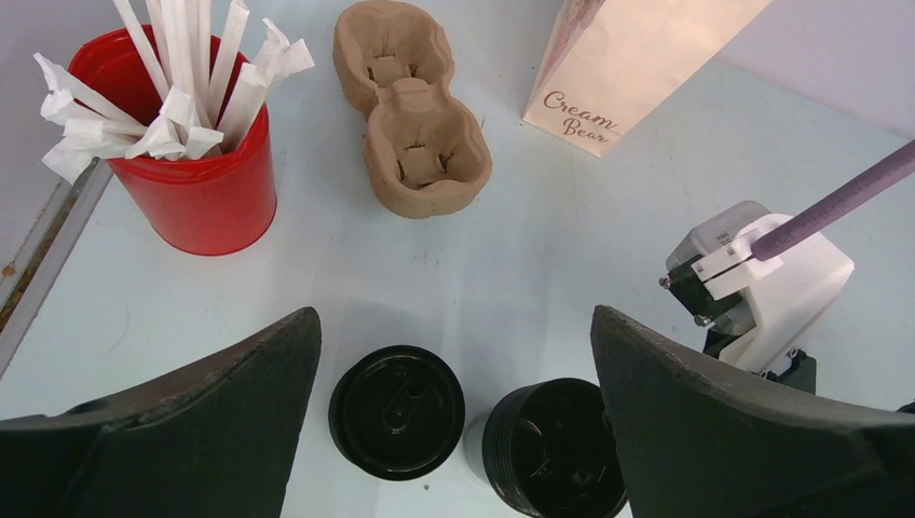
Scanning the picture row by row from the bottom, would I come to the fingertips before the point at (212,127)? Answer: Yes.
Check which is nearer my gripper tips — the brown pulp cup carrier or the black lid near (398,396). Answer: Go with the black lid.
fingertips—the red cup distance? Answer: Approximately 9.4 inches.
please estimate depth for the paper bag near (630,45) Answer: Estimated at 17.1 inches.
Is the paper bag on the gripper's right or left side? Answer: Confirmed: right.
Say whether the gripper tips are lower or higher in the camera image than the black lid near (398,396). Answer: The gripper tips are higher in the camera image.
